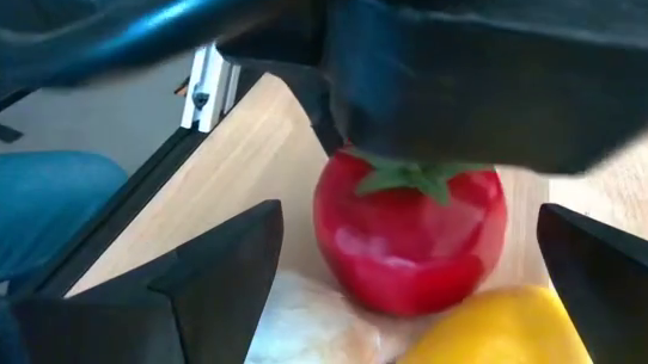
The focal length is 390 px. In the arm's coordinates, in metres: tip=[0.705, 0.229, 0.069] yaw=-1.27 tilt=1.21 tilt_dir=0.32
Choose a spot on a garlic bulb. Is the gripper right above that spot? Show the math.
Garlic bulb: at (312, 316)
Spot straight below the gripper: (417, 223)
Offset right in the image ≈ -0.038 m
Offset up in the image ≈ -0.002 m
Image right, in the arm's axes = (cos(yaw), sin(yaw)) = (cos(-1.27), sin(-1.27)) = (0.296, -0.955)
Image up, in the arm's axes = (-sin(yaw), cos(yaw)) = (0.955, 0.296)
Move = offset right · image right + offset up · image up = -0.038 · (0.296, -0.955) + (-0.002) · (0.955, 0.296) = (-0.013, 0.036) m
Goal = tip + move = (0.705, 0.229) + (-0.013, 0.036) = (0.692, 0.265) m
Distance to move = √((-0.013)² + 0.036²) = 0.038 m
Lined up (within 0.02 m)? 0.038 ≥ 0.02, so no
